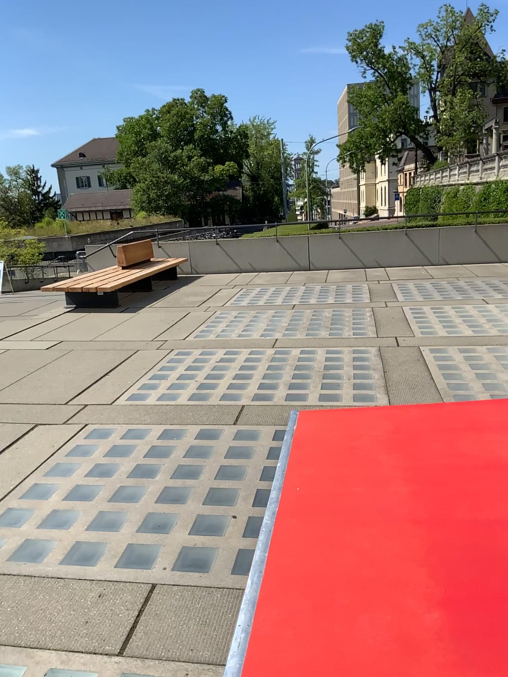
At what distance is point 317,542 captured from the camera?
8.15ft

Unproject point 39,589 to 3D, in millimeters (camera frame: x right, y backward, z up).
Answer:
(-890, -2348, -1080)

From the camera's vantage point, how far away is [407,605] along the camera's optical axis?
80.5 inches

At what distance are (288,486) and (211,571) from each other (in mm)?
721

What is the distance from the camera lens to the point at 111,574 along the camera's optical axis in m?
2.39

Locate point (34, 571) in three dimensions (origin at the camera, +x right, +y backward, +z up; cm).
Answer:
(-94, -242, -103)

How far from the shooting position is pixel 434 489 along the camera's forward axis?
109 inches

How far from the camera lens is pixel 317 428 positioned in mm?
3768

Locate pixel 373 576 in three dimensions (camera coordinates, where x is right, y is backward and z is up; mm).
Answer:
(474, -2217, -968)

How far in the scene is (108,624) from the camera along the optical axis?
2191 mm

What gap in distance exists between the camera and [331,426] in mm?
3787

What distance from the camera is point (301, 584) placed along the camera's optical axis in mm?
2227

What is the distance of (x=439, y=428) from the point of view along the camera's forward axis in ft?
11.3

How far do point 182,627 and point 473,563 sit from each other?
1161 mm

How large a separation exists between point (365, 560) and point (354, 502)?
0.45m
